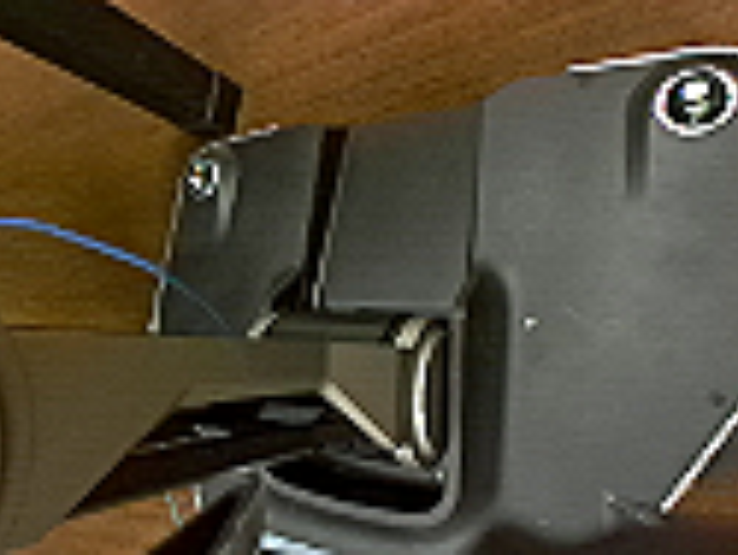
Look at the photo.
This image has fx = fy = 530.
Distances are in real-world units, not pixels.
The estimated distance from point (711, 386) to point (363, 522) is twenty-eight centimetres.
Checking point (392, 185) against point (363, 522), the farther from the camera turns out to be point (392, 185).
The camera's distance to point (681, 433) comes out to thirty-eight centimetres.
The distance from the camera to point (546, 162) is forty-eight centimetres.
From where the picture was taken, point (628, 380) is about forty-one centimetres away.
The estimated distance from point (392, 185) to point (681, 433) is thirty-six centimetres.
